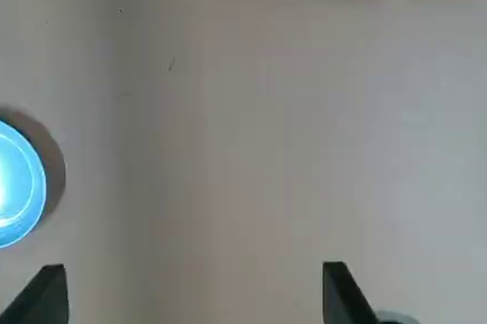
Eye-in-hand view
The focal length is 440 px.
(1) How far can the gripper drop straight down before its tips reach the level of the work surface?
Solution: 0.450 m.
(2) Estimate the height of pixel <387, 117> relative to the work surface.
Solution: 0.000 m.
